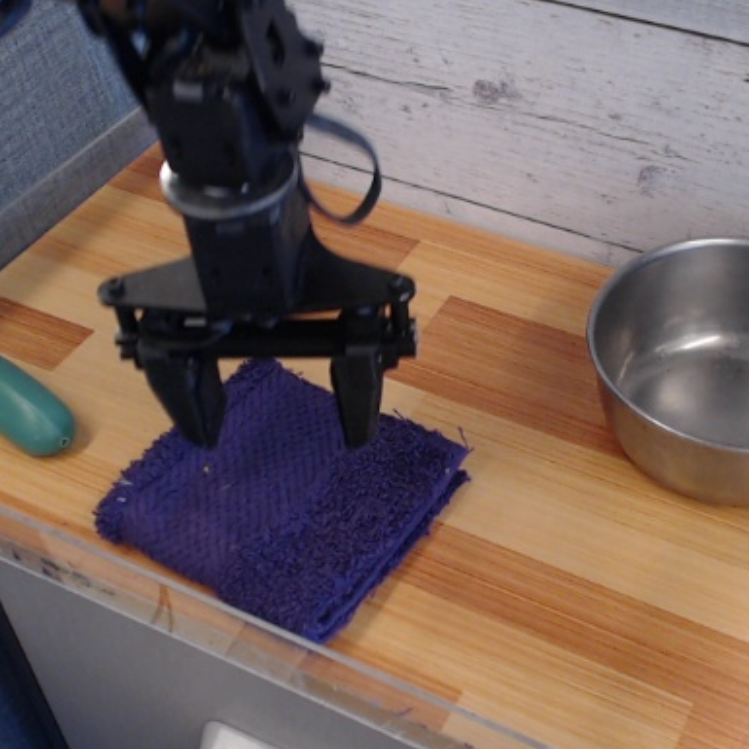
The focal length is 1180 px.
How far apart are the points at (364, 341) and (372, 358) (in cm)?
0.6
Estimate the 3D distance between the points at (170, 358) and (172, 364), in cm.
0.3
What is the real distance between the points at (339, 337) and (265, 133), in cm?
7.7
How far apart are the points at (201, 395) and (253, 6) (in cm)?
15.1
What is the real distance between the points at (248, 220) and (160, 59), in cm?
5.1
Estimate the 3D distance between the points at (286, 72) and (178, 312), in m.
0.102
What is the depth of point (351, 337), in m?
0.386
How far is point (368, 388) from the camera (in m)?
0.396
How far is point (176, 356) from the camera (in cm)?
39.0
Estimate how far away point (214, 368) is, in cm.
42.8
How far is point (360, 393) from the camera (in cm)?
39.8
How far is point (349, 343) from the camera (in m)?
0.385
